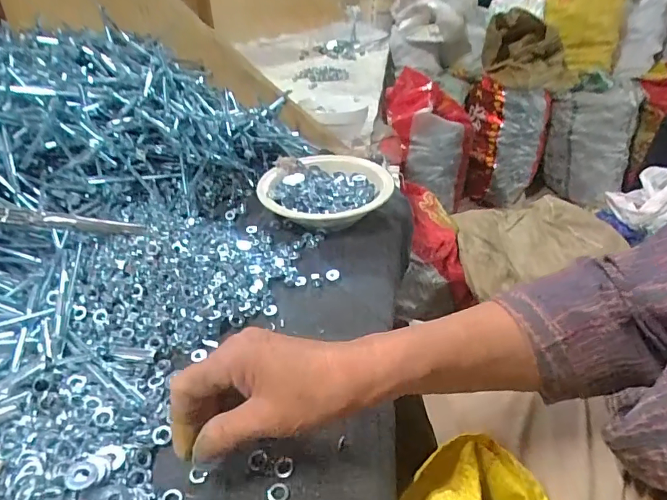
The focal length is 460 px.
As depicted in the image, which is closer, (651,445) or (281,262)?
(651,445)

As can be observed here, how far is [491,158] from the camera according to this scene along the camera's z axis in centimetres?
167.6

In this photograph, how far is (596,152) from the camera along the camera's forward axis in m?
1.591

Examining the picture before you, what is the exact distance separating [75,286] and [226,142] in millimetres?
296

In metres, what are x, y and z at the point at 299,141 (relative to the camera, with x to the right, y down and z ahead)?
(-0.054, -0.171, 0.722)

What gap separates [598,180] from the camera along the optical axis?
1636mm

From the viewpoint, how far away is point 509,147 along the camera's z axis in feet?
5.421

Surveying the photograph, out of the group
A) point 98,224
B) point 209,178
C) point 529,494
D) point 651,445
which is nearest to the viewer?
point 651,445

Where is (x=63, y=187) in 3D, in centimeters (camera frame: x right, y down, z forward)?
(-35.1, -8.1, 59.7)

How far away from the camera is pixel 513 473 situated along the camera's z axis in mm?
396

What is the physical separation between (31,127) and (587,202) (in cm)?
168.4

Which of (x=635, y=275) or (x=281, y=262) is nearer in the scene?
(x=635, y=275)

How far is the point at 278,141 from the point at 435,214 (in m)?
0.344

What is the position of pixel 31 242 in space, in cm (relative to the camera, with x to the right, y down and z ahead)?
(-34.6, -0.8, 52.4)

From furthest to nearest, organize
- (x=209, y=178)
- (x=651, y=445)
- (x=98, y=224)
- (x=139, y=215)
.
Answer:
1. (x=209, y=178)
2. (x=139, y=215)
3. (x=98, y=224)
4. (x=651, y=445)

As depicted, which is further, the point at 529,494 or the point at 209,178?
the point at 209,178

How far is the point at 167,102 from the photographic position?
61.5 centimetres

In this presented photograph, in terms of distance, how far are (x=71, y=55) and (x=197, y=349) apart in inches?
19.65

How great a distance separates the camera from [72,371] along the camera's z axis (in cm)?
37.7

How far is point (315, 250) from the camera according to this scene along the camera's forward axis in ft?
1.798

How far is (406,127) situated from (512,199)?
0.757 metres

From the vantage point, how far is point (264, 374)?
0.875 feet

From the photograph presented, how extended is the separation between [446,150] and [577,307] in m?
0.941
